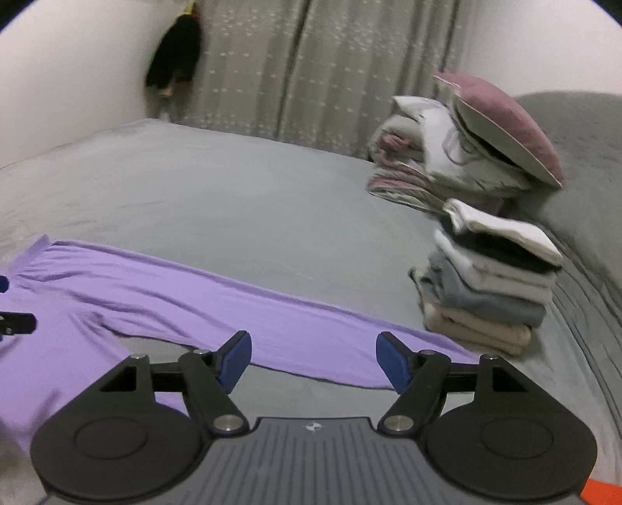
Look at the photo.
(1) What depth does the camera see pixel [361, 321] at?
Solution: 15.5 in
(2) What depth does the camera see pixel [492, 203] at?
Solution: 32.1 in
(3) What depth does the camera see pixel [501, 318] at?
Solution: 13.9 in
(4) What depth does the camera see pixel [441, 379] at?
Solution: 2.9 in
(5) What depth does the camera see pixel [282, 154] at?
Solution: 48.0 in
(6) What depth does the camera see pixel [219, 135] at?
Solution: 55.6 in
